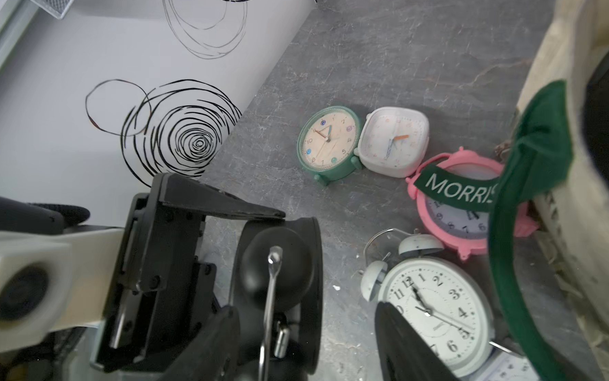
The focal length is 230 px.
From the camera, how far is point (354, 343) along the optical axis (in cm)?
31.4

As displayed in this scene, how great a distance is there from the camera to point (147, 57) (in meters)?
0.507

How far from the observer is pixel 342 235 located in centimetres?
37.0

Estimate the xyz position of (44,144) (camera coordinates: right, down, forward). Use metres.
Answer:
(-0.533, -0.089, 0.471)

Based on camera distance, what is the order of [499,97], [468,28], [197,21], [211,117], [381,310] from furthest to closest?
[211,117]
[197,21]
[468,28]
[499,97]
[381,310]

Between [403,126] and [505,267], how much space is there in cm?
21.2

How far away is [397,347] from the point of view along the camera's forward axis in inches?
3.10

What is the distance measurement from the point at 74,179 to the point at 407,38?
0.768 m

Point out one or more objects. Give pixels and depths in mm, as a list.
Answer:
- pink clock (458, 224): 271 mm

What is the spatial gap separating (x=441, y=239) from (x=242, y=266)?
24.2 centimetres

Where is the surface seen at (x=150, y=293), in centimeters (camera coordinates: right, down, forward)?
(-9.8, 6.1, 14.9)

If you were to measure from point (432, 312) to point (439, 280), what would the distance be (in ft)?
0.104

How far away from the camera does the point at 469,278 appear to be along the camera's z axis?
0.242 m

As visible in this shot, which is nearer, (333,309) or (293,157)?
(333,309)

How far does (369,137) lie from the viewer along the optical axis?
35.5 centimetres

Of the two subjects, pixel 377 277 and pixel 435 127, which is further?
pixel 435 127

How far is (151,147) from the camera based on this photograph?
0.595m

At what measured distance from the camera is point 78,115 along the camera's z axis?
1.584ft
